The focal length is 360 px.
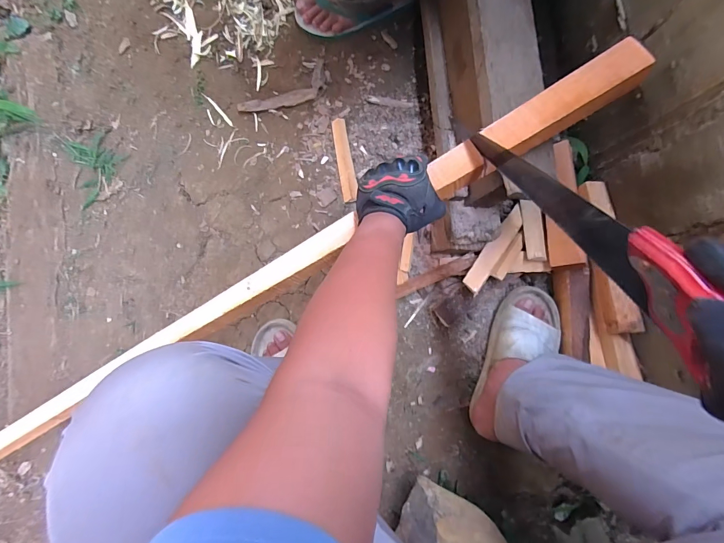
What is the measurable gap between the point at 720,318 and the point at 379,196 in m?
0.320

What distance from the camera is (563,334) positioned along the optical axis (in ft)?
2.206

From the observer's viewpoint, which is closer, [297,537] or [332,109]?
[297,537]

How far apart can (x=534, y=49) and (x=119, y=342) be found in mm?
940

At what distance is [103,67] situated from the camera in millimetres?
801

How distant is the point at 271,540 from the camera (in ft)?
0.539

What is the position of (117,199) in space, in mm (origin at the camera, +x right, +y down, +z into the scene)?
(-529, -155, 781)

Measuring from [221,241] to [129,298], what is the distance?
221 mm

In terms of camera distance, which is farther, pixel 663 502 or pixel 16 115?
pixel 16 115

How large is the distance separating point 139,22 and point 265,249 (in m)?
0.573

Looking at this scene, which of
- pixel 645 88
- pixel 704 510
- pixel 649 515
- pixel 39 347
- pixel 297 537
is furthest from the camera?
pixel 39 347

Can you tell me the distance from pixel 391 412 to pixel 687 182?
23.94 inches

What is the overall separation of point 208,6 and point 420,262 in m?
0.709

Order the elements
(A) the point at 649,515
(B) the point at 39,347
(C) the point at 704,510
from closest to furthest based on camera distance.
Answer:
(C) the point at 704,510
(A) the point at 649,515
(B) the point at 39,347

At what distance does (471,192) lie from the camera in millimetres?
627

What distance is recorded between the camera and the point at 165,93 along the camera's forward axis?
79.0 centimetres

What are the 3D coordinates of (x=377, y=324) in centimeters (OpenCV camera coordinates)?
(1.3, 4.5, 30.4)

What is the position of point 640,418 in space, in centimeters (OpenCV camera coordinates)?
(33.6, 17.7, 43.6)

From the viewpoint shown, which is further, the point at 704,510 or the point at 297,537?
the point at 704,510

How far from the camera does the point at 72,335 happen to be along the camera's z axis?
0.736m

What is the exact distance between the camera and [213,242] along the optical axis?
0.758 metres

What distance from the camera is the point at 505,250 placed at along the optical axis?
67.7cm

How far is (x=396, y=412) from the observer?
711 millimetres
